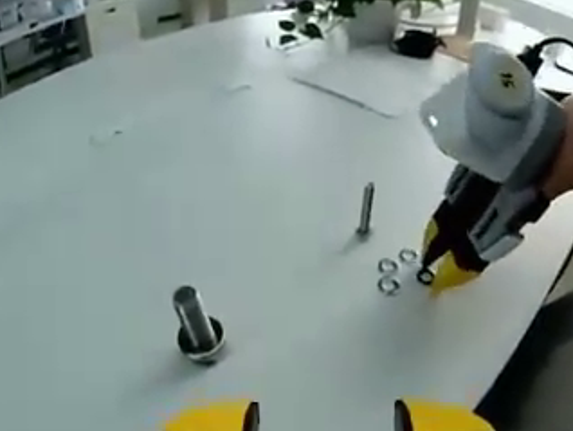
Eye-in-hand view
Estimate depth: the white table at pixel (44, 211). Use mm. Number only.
421
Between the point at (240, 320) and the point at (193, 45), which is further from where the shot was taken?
point at (193, 45)
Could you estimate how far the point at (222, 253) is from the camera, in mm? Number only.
359
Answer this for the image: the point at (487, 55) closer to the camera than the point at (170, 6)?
yes
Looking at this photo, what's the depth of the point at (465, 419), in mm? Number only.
85
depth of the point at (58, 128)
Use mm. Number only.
606
